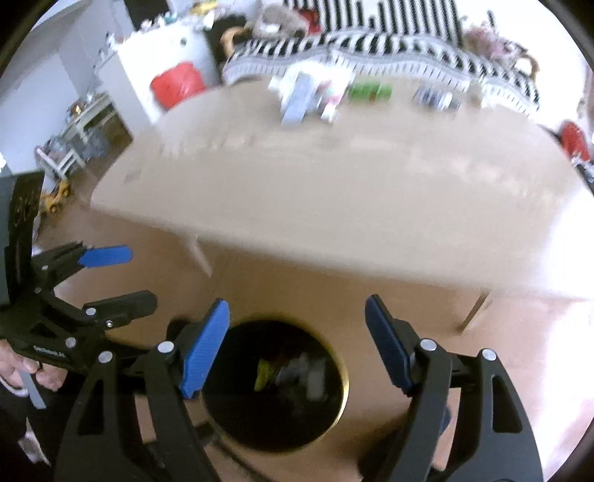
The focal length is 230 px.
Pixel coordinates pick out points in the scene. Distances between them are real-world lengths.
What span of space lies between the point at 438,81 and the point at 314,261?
1.03m

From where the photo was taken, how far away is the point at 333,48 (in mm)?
720

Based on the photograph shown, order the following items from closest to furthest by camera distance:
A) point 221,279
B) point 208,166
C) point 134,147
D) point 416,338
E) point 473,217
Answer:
point 416,338 < point 473,217 < point 208,166 < point 134,147 < point 221,279

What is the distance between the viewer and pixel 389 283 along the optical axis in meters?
0.60

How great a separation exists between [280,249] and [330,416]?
271 mm

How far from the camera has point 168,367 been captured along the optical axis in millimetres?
61

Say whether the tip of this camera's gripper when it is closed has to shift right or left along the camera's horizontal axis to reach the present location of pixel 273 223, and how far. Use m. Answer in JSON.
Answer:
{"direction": "left", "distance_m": 0.025}

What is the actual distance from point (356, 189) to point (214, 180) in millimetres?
180

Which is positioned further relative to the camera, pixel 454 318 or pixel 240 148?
pixel 454 318

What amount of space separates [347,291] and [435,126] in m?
0.47

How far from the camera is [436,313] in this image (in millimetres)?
523

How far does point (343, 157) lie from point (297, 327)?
264 mm

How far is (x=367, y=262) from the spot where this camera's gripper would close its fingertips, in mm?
76

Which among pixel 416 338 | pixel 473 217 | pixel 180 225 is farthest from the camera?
pixel 180 225

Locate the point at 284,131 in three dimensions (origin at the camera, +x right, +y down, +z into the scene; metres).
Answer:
(-0.021, -0.168, 0.316)

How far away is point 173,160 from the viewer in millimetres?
344

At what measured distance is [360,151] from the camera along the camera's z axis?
258 mm

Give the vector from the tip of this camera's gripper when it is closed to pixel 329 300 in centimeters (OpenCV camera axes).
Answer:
(8.5, 12.3, 48.2)

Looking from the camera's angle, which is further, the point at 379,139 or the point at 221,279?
the point at 221,279

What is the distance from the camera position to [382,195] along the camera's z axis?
0.21 m

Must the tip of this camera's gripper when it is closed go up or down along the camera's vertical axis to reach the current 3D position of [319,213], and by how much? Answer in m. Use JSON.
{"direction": "up", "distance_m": 0.064}

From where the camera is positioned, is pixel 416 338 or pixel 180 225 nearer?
pixel 416 338

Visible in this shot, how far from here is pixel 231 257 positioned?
748mm

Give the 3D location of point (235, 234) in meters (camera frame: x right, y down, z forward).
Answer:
(-0.062, -0.008, 0.219)

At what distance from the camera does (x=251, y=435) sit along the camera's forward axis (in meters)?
0.27

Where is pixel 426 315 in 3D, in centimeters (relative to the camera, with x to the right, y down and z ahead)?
(34.9, 19.9, 52.8)

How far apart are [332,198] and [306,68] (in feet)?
0.95
